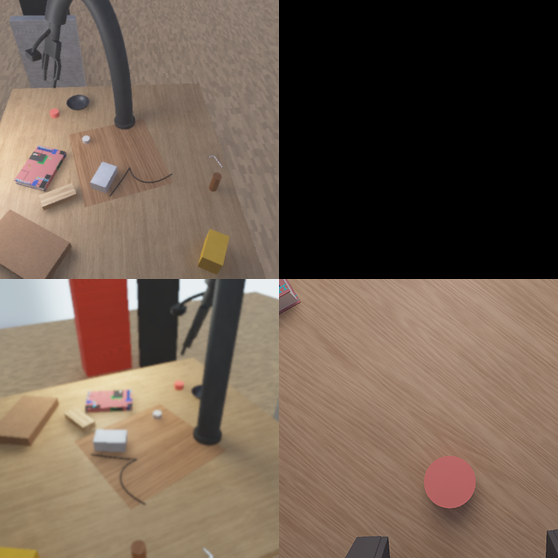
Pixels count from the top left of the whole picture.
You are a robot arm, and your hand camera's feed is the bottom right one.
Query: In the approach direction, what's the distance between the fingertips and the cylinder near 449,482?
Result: 13.4 cm
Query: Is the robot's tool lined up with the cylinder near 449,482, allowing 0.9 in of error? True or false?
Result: false
